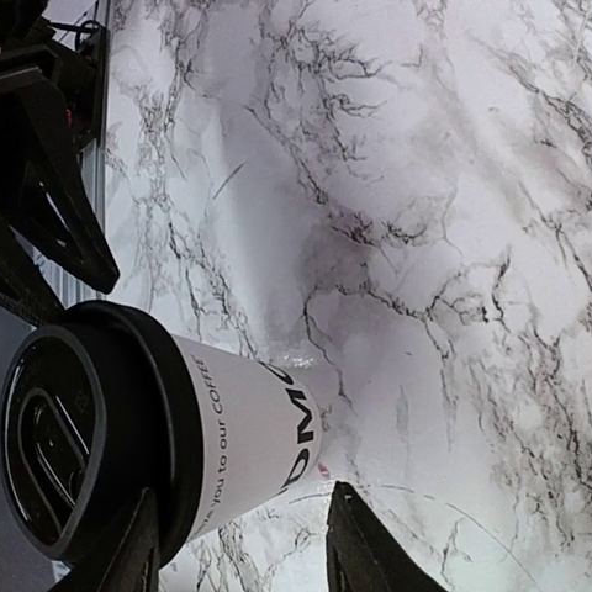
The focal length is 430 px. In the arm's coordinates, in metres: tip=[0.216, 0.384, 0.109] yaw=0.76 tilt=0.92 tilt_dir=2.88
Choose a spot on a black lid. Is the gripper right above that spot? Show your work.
Black lid: at (99, 418)
Spot straight below the gripper: (370, 462)
Offset right in the picture: about -0.023 m
Offset up in the picture: about 0.022 m
Picture right, in the arm's axes = (cos(yaw), sin(yaw)) = (cos(0.76), sin(0.76)) = (0.725, 0.689)
Picture up, in the arm's axes = (-sin(yaw), cos(yaw)) = (-0.689, 0.725)
Move = offset right * picture right + offset up * picture up = -0.023 * (0.725, 0.689) + 0.022 * (-0.689, 0.725) = (-0.032, 0.000) m
Target = tip + move = (0.216, 0.384) + (-0.032, 0.000) = (0.184, 0.384) m
Length of the move = sqrt((-0.032)^2 + 0.000^2) = 0.032 m
Lined up (within 0.02 m)? 0.032 >= 0.02, so no
